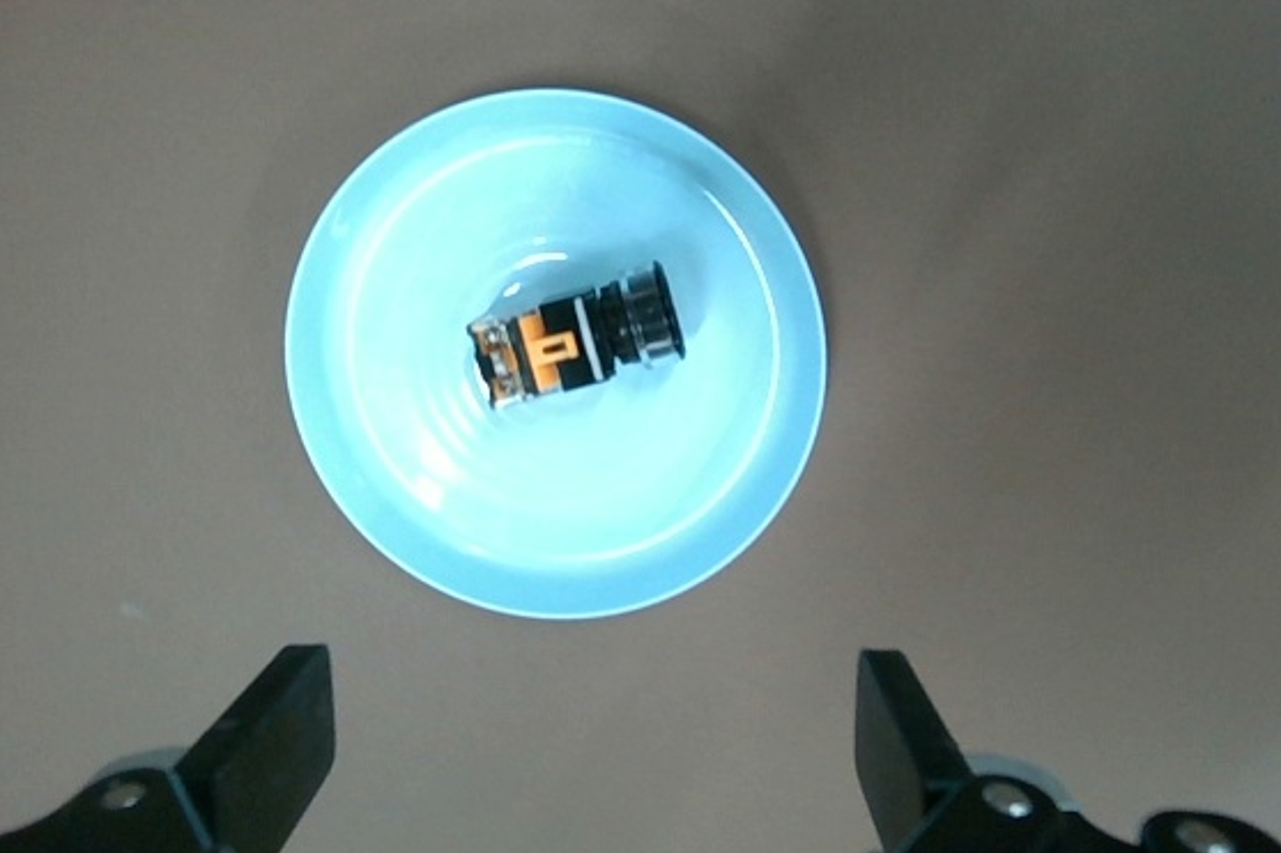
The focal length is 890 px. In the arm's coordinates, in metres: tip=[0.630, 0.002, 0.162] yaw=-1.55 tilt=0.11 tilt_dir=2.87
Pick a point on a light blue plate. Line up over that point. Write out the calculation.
Light blue plate: at (599, 500)
Going straight down, the gripper lands at: (634, 448)
Offset right in the picture: about -0.013 m
Offset up in the picture: about -0.020 m
Picture right, in the arm's axes = (cos(yaw), sin(yaw)) = (cos(-1.55), sin(-1.55)) = (0.021, -1.000)
Picture up, in the arm's axes = (-sin(yaw), cos(yaw)) = (1.000, 0.021)
Move = offset right * picture right + offset up * picture up = -0.013 * (0.021, -1.000) + (-0.020) * (1.000, 0.021) = (-0.020, 0.013) m
Goal = tip + move = (0.630, 0.002) + (-0.020, 0.013) = (0.610, 0.015) m
Distance to move = sqrt((-0.020)^2 + 0.013^2) = 0.024 m
Already lined up (within 0.02 m)? 0.024 >= 0.02, so no
